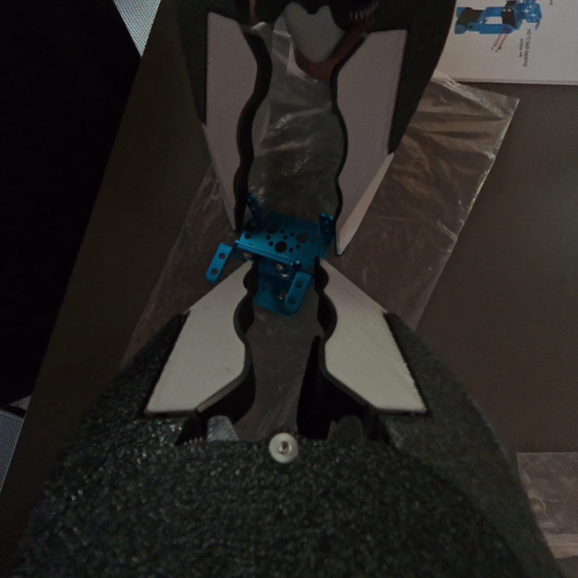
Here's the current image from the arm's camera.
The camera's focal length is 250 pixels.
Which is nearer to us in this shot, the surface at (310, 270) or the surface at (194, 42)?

The surface at (194, 42).

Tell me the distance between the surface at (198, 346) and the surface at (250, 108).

117 mm.

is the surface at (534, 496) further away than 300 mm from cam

No.

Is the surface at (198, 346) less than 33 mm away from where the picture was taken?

No.

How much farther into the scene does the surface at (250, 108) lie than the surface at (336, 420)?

49 mm.

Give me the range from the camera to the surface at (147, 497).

45 mm.

